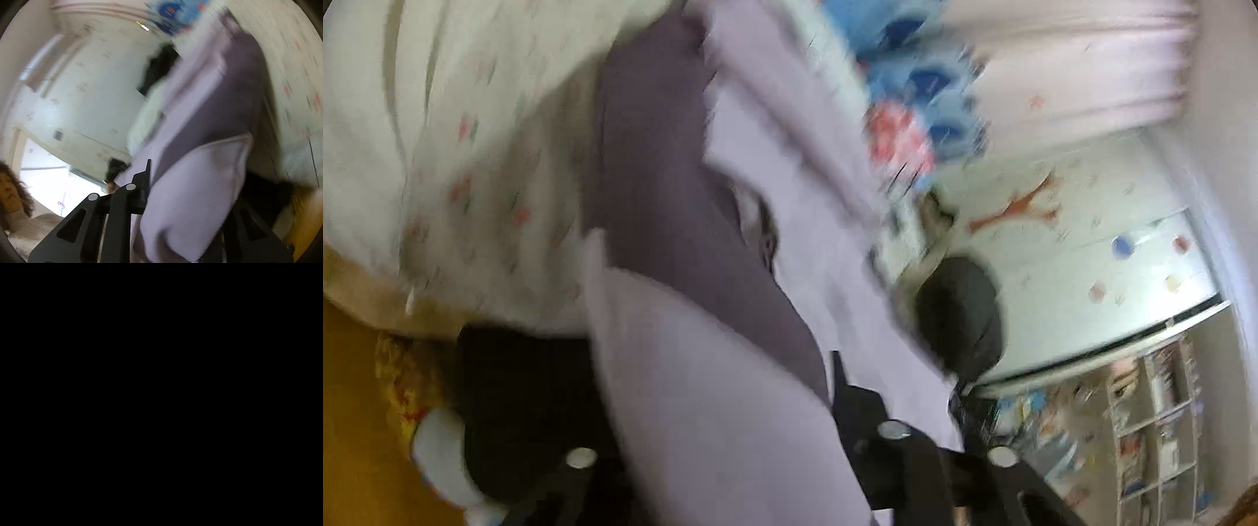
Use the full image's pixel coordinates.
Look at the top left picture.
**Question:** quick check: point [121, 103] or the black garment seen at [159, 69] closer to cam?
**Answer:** the black garment seen at [159, 69]

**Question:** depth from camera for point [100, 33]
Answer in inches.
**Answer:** around 50.6in

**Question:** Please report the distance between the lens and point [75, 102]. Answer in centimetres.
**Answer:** around 108.3cm

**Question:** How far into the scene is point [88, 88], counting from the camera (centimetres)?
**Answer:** around 115.1cm

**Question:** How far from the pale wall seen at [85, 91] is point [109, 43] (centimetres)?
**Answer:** around 80.6cm

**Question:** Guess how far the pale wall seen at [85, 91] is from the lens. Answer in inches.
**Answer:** around 44.7in

